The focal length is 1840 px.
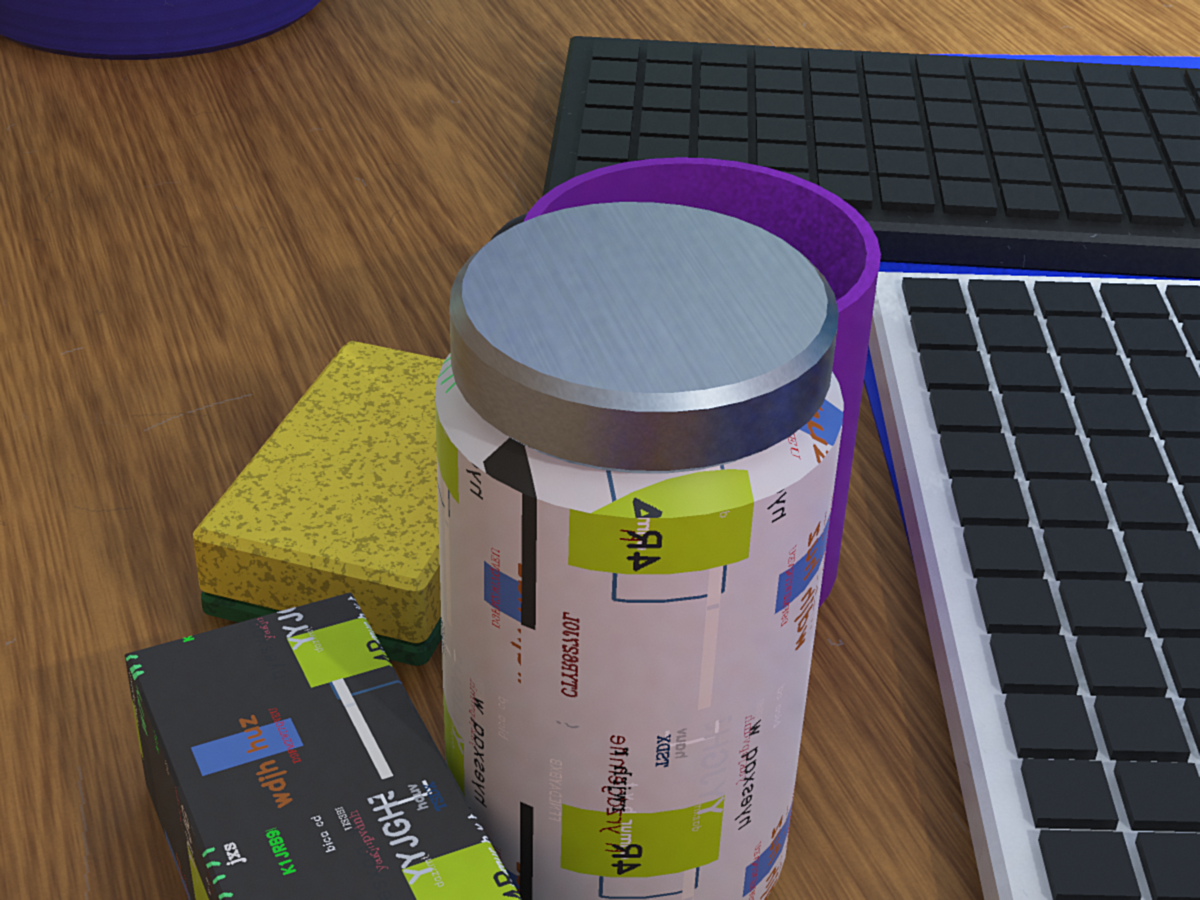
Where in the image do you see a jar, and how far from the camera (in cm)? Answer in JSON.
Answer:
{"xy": [634, 546], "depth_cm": 28.5}

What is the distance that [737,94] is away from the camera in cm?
62.1

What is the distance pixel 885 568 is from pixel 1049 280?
13.0cm

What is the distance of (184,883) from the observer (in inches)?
14.16

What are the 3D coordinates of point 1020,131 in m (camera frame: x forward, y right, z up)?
(0.604, 0.138, 0.105)

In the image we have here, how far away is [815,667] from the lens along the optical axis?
1.376 feet

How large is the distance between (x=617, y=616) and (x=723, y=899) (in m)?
0.078

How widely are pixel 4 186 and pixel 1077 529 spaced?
35.8 cm

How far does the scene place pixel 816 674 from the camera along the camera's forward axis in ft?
1.370

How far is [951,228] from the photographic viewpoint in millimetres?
557

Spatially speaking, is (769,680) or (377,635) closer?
(769,680)

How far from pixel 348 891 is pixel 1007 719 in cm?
14.8

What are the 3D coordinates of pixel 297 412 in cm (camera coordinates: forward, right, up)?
(45.1, -7.4, 0.9)

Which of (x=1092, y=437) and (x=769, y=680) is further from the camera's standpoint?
(x=1092, y=437)

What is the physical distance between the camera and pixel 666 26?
0.710 meters

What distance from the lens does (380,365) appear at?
46.9cm

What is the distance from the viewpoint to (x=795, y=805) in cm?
38.5

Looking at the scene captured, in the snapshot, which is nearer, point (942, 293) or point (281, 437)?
point (281, 437)
